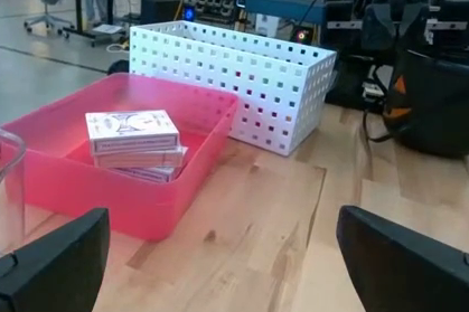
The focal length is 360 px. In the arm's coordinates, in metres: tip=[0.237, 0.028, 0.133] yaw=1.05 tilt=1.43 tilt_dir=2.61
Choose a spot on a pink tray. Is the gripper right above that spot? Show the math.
Pink tray: at (71, 187)
Where the gripper would land: below the image
Error right in the image ≈ -0.109 m
Error up in the image ≈ 0.175 m
Image right, in the arm's axes = (cos(yaw), sin(yaw)) = (cos(1.05), sin(1.05)) = (0.498, 0.867)
Image up, in the arm's axes = (-sin(yaw), cos(yaw)) = (-0.867, 0.498)
Move = error right * image right + error up * image up = -0.109 * (0.498, 0.867) + 0.175 * (-0.867, 0.498) = (-0.206, -0.007) m
Goal = tip + move = (0.237, 0.028) + (-0.206, -0.007) = (0.031, 0.021) m
Length of the move = sqrt((-0.206)^2 + (-0.007)^2) = 0.206 m
Lined up (within 0.02 m)? 0.206 >= 0.02, so no
